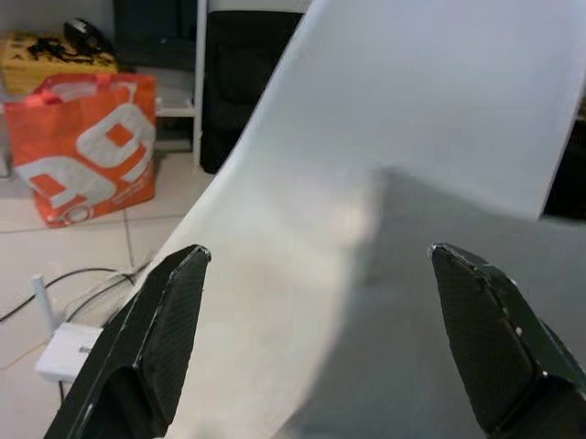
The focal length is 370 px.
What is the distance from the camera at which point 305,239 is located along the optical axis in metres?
0.481

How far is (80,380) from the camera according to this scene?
64 mm

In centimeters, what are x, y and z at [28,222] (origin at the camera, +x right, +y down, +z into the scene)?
(-65.5, 1.2, 91.3)

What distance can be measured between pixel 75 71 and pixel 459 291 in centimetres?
111.3

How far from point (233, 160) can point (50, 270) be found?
0.609m

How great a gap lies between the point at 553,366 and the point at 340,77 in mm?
424

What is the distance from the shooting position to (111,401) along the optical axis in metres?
0.064

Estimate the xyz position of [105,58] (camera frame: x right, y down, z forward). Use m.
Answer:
(-0.522, -0.438, 1.023)

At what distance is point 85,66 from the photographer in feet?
3.179

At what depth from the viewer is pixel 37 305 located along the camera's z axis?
30.07 inches

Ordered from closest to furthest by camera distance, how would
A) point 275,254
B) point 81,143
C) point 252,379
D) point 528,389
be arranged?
point 528,389 → point 252,379 → point 275,254 → point 81,143

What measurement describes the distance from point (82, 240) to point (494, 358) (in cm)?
99.9

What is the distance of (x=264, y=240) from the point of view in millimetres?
466

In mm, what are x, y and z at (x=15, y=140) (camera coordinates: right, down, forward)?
(-601, -165, 798)

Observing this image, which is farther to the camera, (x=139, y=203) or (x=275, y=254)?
(x=139, y=203)

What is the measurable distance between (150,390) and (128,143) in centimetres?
96.8

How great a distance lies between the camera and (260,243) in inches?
18.16

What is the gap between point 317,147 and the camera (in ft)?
1.573

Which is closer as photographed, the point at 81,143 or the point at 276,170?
the point at 276,170

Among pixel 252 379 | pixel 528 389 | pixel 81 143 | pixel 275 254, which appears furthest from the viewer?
pixel 81 143

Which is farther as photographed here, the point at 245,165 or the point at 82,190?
the point at 82,190

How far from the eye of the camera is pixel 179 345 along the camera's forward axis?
0.273 feet
